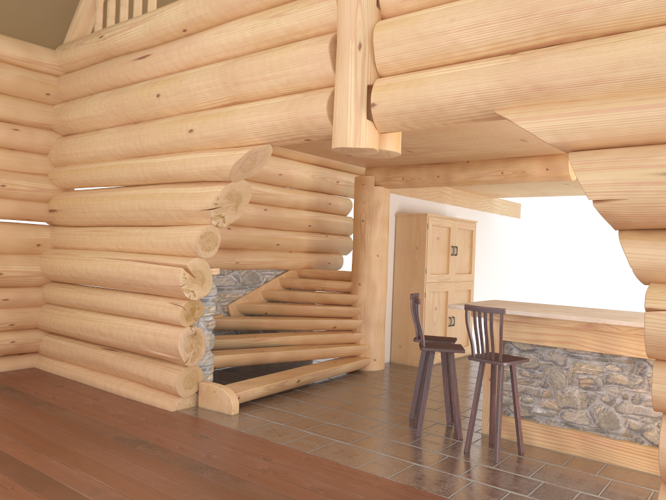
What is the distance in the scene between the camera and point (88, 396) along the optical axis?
6548 mm

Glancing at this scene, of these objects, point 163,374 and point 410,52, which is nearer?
point 410,52

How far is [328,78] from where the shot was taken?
5032 millimetres

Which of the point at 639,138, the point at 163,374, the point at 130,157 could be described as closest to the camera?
the point at 639,138

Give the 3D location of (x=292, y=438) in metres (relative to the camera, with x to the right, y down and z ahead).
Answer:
(-0.38, 1.75, 5.35)

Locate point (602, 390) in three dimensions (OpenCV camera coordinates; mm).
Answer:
(2402, 1249, 5139)

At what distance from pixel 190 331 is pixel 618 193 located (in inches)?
172

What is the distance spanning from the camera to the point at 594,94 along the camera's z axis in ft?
12.0

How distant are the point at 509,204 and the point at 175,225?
888cm

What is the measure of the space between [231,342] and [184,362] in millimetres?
1443

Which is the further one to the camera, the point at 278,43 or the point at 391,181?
the point at 391,181

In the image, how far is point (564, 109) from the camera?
12.3 feet

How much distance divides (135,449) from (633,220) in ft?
13.8

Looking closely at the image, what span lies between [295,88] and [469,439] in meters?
3.53

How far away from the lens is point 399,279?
9.28 m

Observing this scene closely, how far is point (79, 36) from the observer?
795cm

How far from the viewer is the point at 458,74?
4178 mm

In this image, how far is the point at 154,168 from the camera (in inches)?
255

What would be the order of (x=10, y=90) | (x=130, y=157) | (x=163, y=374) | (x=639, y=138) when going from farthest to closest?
1. (x=10, y=90)
2. (x=130, y=157)
3. (x=163, y=374)
4. (x=639, y=138)

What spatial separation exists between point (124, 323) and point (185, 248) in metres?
1.32

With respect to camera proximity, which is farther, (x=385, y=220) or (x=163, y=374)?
(x=385, y=220)

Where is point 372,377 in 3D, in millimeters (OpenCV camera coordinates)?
(565, 1795, 8144)

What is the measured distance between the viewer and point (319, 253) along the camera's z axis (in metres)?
9.82
